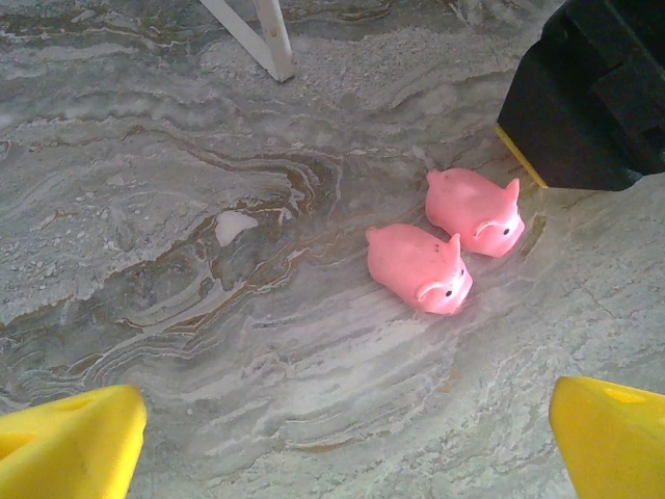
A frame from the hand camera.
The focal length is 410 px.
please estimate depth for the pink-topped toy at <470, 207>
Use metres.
Approx. 0.177 metres.

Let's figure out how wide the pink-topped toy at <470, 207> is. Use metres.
Approx. 0.042 metres.

